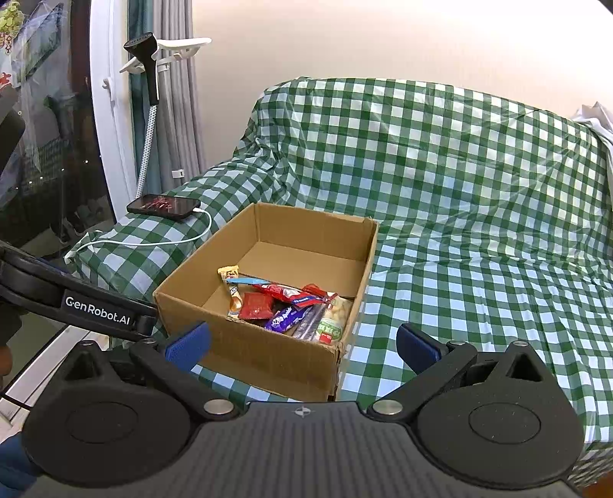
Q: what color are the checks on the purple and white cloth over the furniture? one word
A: Green
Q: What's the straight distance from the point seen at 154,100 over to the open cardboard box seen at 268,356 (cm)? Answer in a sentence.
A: The real-world distance between the point seen at 154,100 and the open cardboard box seen at 268,356 is approximately 88.1 centimetres.
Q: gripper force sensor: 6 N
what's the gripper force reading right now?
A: The gripper force sensor reads 6 N.
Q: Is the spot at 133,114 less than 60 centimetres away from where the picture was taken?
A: No
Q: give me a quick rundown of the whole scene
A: An open cardboard box with colorful wrapped snacks sits on furniture draped in a checked cloth. A phone-like device with a white cable lies behind it near a window and curtains. Black gripper parts fill the bottom of the frame.
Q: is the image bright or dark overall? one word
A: Bright
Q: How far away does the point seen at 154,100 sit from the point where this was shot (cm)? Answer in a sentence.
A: From where the picture was taken, the point seen at 154,100 is about 75.2 centimetres away.
